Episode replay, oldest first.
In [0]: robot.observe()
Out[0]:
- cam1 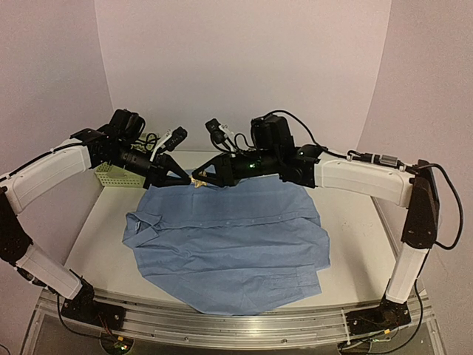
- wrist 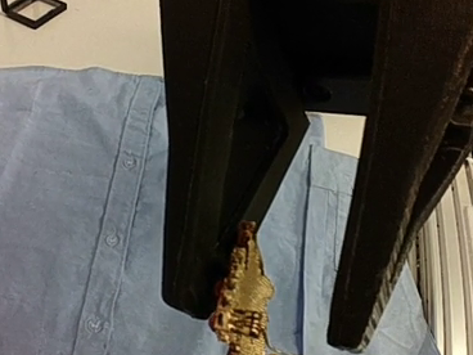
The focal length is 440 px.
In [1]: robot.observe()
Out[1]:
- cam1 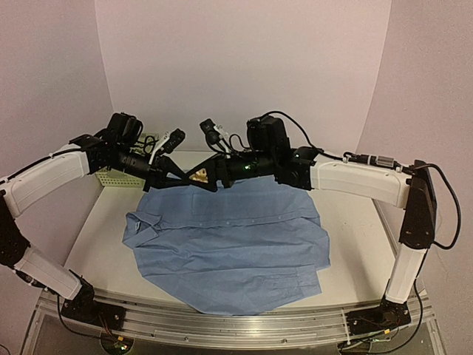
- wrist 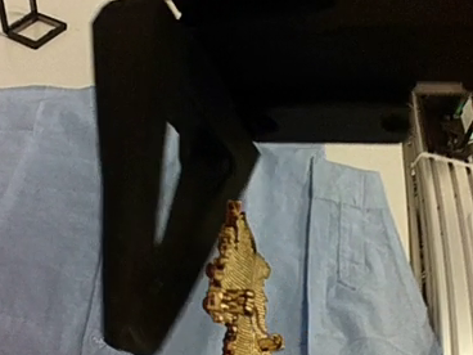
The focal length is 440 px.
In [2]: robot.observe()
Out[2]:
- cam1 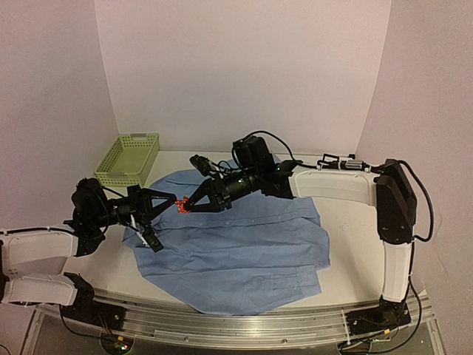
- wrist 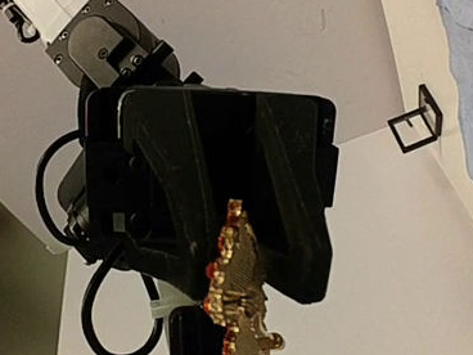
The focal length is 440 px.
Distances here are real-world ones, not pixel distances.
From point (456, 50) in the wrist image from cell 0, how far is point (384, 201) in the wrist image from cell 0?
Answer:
That's roughly 0.029 m.
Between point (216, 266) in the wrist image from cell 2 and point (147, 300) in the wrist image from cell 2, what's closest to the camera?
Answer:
Point (216, 266) in the wrist image from cell 2, I think.
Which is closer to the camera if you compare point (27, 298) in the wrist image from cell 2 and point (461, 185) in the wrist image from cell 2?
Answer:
Point (461, 185) in the wrist image from cell 2, I think.
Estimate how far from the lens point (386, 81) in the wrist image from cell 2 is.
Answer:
Depth: 0.879 m.
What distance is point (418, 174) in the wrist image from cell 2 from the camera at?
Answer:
Around 0.820 m.
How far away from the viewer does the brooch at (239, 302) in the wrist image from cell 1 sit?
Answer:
Maybe 0.096 m.
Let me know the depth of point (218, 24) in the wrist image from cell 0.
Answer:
Around 0.090 m.
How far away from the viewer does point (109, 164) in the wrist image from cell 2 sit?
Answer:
Its depth is about 0.173 m.
